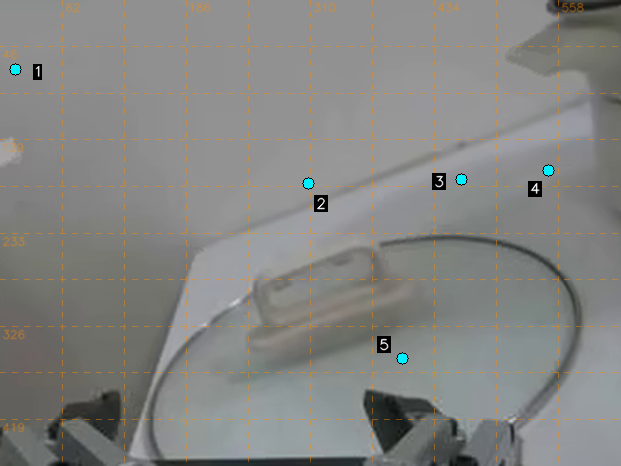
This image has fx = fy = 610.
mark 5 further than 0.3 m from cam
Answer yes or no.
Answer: yes
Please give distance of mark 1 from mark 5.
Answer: 0.553 m
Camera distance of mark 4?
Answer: 0.577 m
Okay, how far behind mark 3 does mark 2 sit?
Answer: 0.100 m
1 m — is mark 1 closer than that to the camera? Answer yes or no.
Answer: yes
